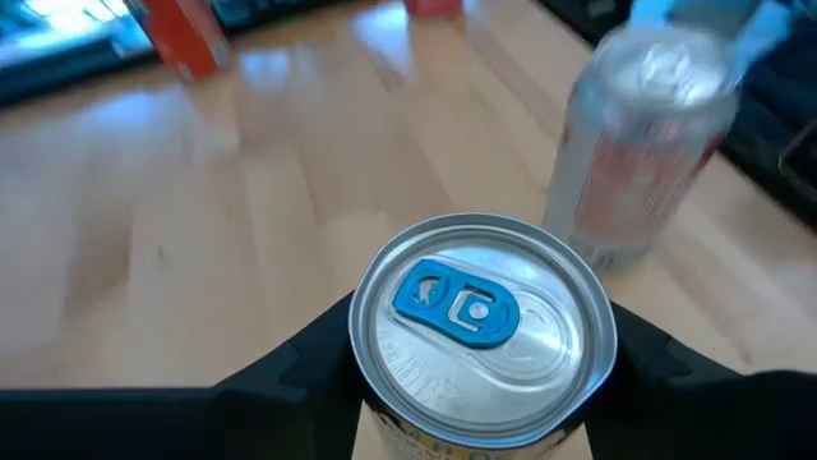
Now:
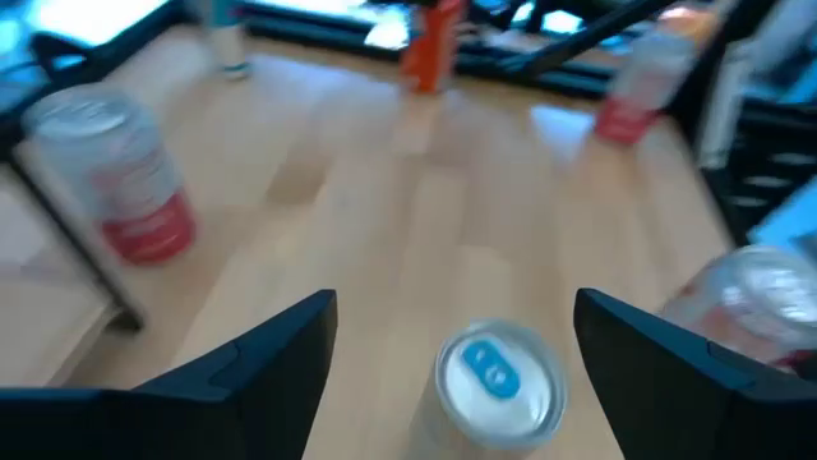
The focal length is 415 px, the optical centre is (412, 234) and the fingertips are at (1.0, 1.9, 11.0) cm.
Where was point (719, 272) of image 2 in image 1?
[586, 95]
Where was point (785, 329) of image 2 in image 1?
[689, 119]
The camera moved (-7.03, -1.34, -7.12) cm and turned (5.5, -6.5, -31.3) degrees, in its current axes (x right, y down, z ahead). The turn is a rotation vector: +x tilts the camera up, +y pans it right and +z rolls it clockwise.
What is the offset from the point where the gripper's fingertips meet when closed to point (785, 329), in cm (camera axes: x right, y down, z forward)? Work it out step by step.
In image 1: (689, 119)
Lens distortion: small, but the point shifts too little to triangulate reliably
Depth ≈ 21.7 cm
Right of the camera ≈ 19.8 cm
Down from the camera ≈ 5.0 cm
From the fingertips = (right, down, depth) − fingertips = (19.8, 5.0, 21.7) − (1.0, 1.9, 11.0) = (18.8, 3.1, 10.7) cm
Between the fingers? no
